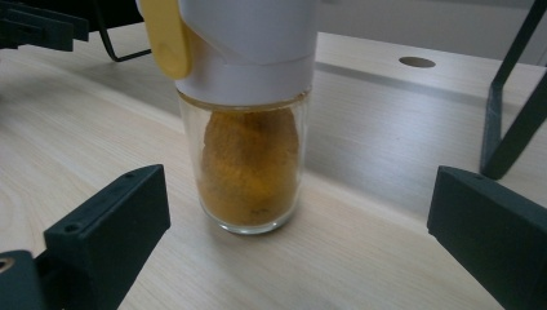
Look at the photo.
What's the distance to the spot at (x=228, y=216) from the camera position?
0.175 m

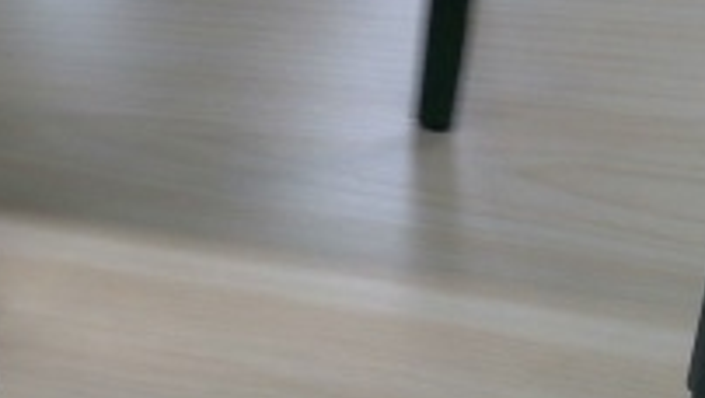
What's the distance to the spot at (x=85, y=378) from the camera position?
0.192 m

